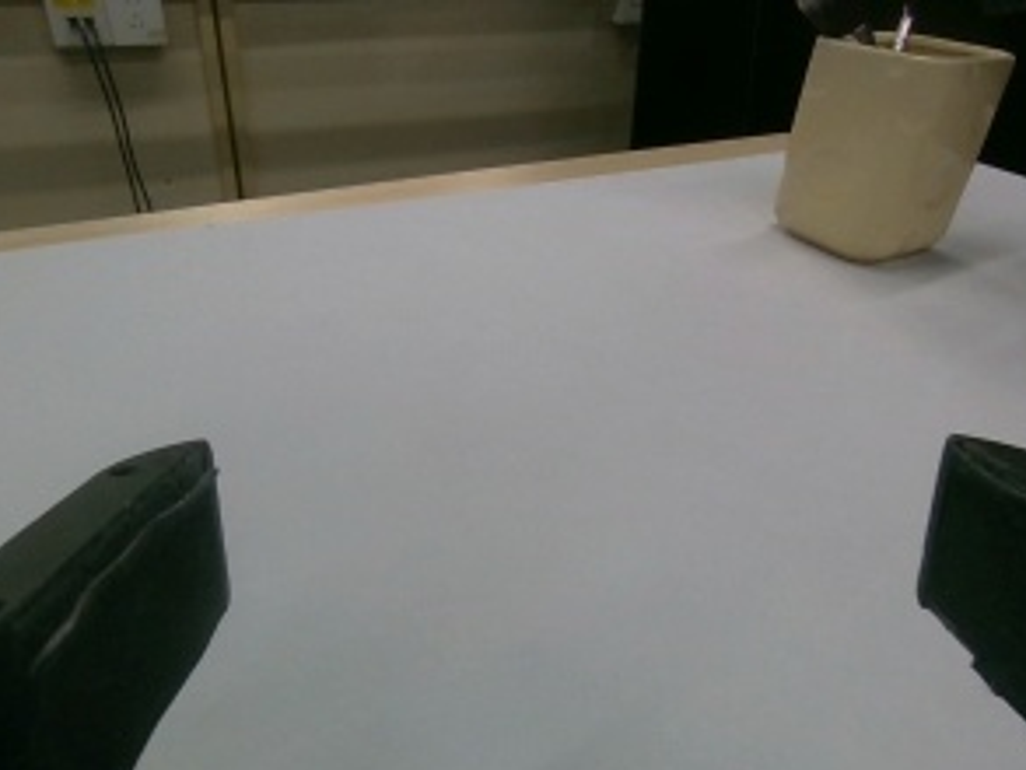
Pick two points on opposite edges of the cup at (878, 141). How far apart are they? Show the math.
Real span ≈ 9.8 cm
Edges: (797, 119), (973, 167)
Span in the image = √((973 - 797)² + (167 - 119)²) = 182 px
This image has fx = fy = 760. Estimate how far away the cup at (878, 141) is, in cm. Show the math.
Distance from the camera = focal length · real span / span in the image = 760 · 9.8 / 182 = 40.9 cm
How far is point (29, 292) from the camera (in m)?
0.35
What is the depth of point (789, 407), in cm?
30.7
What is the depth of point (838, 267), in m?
0.43
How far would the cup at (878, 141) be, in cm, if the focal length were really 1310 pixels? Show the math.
Distance from the camera = focal length · real span / span in the image = 1310 · 9.8 / 182 = 70.5 cm
